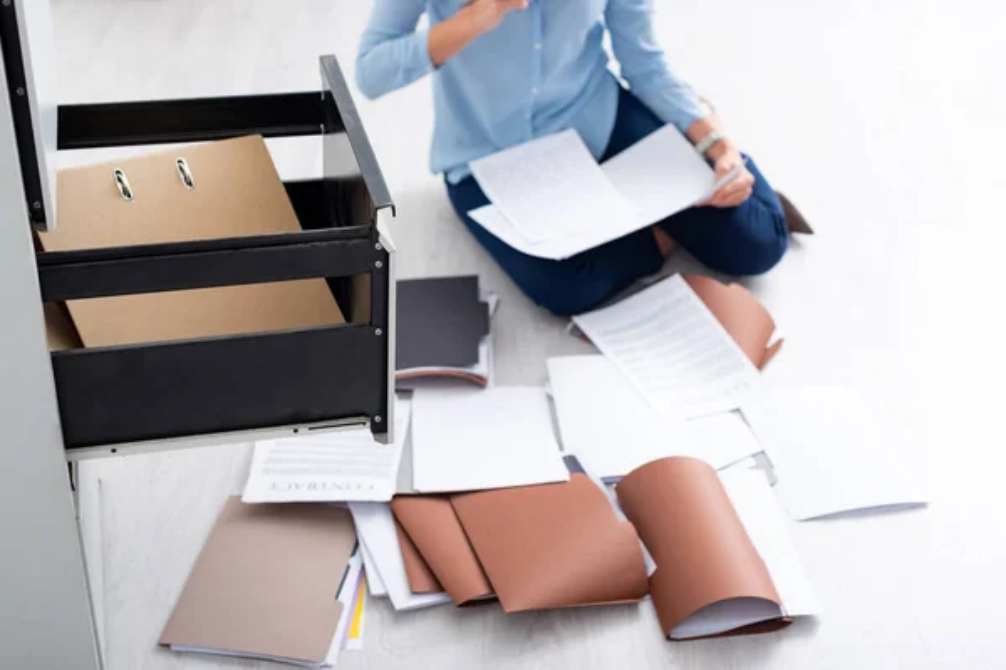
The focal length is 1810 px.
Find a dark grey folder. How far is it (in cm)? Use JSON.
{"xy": [440, 322], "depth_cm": 276.7}
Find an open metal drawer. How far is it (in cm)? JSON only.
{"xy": [238, 360], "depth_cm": 198.8}
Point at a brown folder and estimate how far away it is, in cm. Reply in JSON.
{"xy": [183, 216], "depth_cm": 215.8}
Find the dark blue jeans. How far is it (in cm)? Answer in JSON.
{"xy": [639, 252], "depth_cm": 291.8}
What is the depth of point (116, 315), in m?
2.09
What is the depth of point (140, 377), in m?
1.97
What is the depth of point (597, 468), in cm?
255.9
